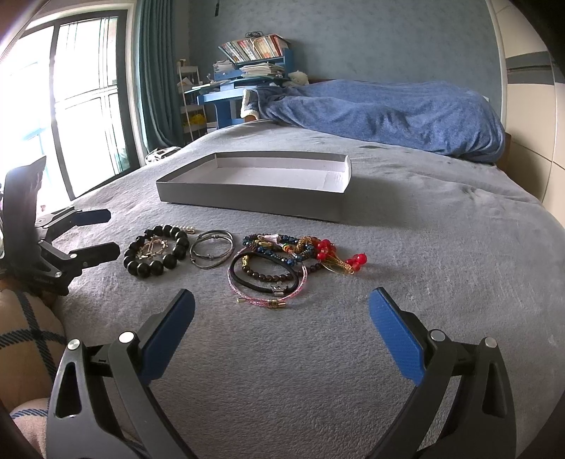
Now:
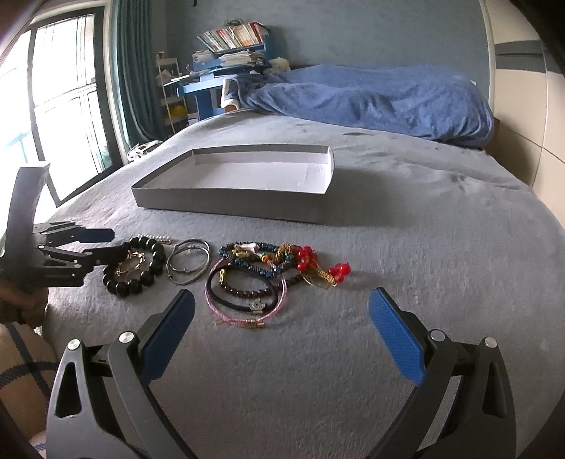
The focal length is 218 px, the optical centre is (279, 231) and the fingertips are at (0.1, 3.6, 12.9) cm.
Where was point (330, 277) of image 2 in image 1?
[348, 266]
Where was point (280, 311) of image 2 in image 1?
[300, 293]
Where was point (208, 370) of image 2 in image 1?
[227, 346]
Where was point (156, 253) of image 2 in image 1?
[180, 240]
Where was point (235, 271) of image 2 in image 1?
[258, 258]
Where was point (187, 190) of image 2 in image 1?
[212, 186]
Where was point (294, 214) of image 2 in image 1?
[314, 213]
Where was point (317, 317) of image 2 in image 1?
[336, 301]
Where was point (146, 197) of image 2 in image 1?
[170, 192]
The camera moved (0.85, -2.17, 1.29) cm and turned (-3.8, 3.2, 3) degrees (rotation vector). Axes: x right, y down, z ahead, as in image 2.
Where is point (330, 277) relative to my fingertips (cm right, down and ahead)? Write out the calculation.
In image 1: (348, 266)
Lens distortion: small
With the camera's turn undone = (348, 266) rotated by (3.8, -3.2, -3) degrees = (336, 248)
Disparity in y = 248 - 277 = -29 px
Pixels from centre = 248 - 231 = 17 px
Depth = (focal length * move down - pixels from centre * move ahead) / disparity = (218 * (-2.17) - 17 * 1.29) / (-29) = (-473.06 - 21.93) / (-29) = -494.99 / (-29) = 17.1 cm
Right of the camera = (x - centre x) * depth / focal length = (330 - 279) * 17.1 / 218 = 4.0 cm
Down from the camera = (y - centre y) * depth / focal length = (277 - 231) * 17.1 / 218 = 3.6 cm
From the fingertips = (right, down, depth) - fingertips = (4.0, 3.6, 17.1) - (0.1, 3.6, 12.9) = (3.9, 0.0, 4.2) cm
Between the fingers? no
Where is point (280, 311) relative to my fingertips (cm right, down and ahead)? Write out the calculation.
In image 1: (300, 293)
Lens distortion: small
With the camera's turn undone = (300, 293) rotated by (3.8, -3.2, -3) degrees = (290, 277)
Disparity in y = 277 - 311 = -34 px
Pixels from centre = 277 - 231 = 46 px
Depth = (focal length * move down - pixels from centre * move ahead) / disparity = (218 * (-2.17) - 46 * 1.29) / (-34) = (-473.06 - 59.34) / (-34) = -532.4 / (-34) = 15.7 cm
Right of the camera: about 0.0 cm
Down from the camera: about 5.9 cm
From the fingertips = (right, down, depth) - fingertips = (0.0, 5.9, 15.7) - (0.1, 3.6, 12.9) = (-0.1, 2.3, 2.8) cm
Between the fingers? no
